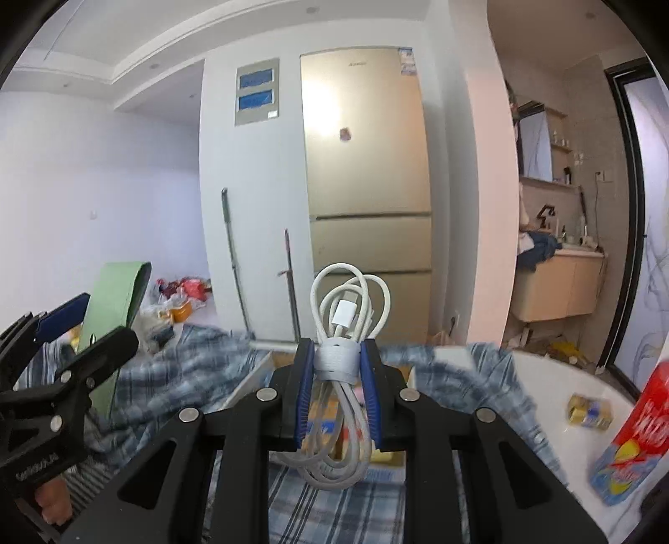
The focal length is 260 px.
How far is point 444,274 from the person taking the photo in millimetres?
1603

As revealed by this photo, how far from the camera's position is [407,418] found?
7.1cm

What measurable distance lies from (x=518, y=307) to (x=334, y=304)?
1490mm

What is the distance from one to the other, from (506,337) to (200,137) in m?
2.71

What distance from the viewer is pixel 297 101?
137.4 cm

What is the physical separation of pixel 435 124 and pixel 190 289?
292.3 cm

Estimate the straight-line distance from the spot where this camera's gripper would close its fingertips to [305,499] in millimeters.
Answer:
213

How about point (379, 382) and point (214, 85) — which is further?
point (214, 85)

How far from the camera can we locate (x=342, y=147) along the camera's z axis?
97.5 centimetres

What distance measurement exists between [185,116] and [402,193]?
10.393 ft

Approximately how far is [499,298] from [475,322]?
0.18 metres

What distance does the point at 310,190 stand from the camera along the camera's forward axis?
1.05m

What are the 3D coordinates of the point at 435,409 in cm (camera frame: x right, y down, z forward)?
(3.3, 4.2, 7.1)

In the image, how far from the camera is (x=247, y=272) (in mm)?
1760

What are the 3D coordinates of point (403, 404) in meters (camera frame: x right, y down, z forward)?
(0.023, 0.040, 0.074)

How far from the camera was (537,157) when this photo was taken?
4.192 feet

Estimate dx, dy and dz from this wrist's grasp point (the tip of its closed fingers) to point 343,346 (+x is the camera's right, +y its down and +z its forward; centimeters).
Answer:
(0.4, -0.6, -1.3)

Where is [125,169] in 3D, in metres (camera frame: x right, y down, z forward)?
(-2.289, -1.211, 1.940)

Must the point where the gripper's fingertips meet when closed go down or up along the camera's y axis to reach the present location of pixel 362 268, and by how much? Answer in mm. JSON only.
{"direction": "up", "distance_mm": 87}

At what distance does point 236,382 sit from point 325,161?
91.7cm

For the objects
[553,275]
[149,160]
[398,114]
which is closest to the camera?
[398,114]

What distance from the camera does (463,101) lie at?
3.132 feet

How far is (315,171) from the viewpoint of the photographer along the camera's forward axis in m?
1.02

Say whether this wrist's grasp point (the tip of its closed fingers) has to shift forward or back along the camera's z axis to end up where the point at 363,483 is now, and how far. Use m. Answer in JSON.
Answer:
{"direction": "forward", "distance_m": 0.090}

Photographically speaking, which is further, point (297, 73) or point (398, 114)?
point (297, 73)

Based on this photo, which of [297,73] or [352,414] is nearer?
[352,414]

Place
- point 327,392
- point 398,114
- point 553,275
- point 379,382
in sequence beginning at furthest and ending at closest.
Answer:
point 553,275 → point 398,114 → point 327,392 → point 379,382
